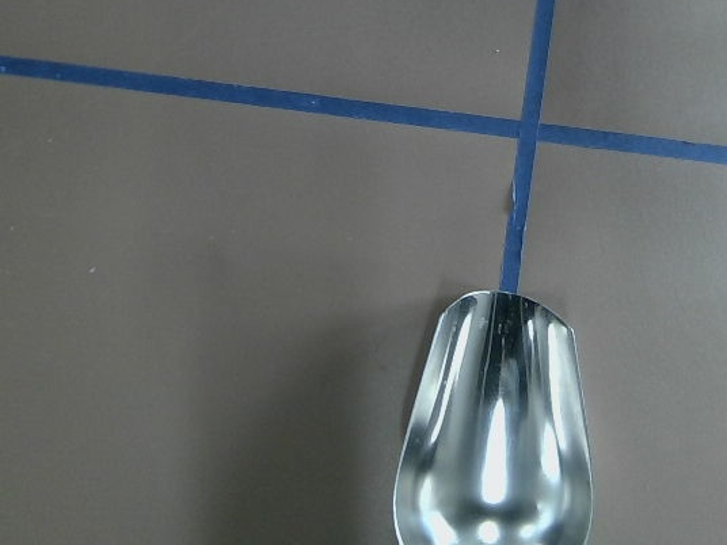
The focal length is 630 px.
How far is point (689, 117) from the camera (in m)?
0.34
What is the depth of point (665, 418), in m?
0.34
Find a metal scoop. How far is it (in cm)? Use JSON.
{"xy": [495, 464], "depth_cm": 31.4}
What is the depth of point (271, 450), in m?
0.34
